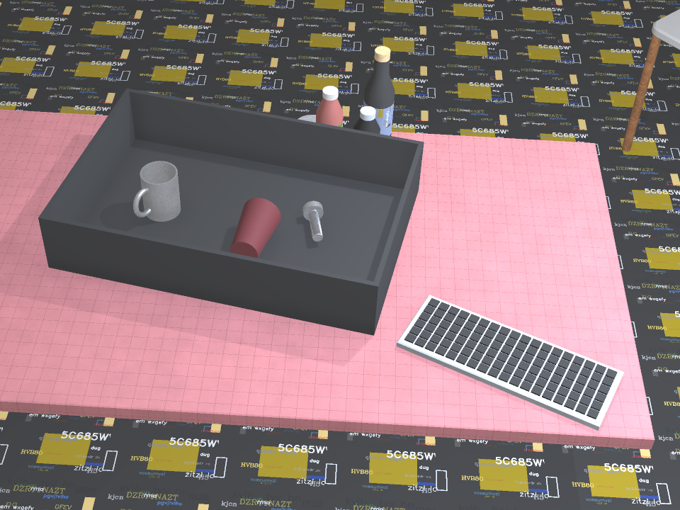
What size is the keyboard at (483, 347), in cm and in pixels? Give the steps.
Physical size ~ 35.5 cm
Edges: (413, 318), (611, 401)
Size in the image = sqrt((611 - 413)**2 + (401 - 318)**2) = 215 px
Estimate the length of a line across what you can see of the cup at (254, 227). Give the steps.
Physical size ~ 6.1 cm
Edges: (239, 222), (271, 233)
Size in the image = sqrt((271 - 239)**2 + (233 - 222)**2) = 34 px
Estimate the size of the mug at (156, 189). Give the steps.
Physical size ~ 11.3 cm
Edges: (156, 161), (156, 221)
Size in the image = 221 - 161 = 60 px
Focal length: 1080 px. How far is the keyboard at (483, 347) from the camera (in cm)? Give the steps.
Distance from the camera = focal length * physical size / size in the image = 1080 * 35.5 / 215 = 178.3 cm
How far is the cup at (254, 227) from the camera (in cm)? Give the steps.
Distance from the camera = focal length * physical size / size in the image = 1080 * 6.1 / 34 = 193.8 cm
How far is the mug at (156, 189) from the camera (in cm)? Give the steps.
Distance from the camera = focal length * physical size / size in the image = 1080 * 11.3 / 60 = 203.4 cm
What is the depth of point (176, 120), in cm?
215.9
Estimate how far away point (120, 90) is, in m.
3.658
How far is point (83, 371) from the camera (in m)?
1.777
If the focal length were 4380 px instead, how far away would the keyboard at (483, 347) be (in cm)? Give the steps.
Distance from the camera = focal length * physical size / size in the image = 4380 * 35.5 / 215 = 723.2 cm
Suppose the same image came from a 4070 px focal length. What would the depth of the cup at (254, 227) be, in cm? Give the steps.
Distance from the camera = focal length * physical size / size in the image = 4070 * 6.1 / 34 = 730.2 cm
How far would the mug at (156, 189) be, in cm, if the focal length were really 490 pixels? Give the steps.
Distance from the camera = focal length * physical size / size in the image = 490 * 11.3 / 60 = 92.3 cm
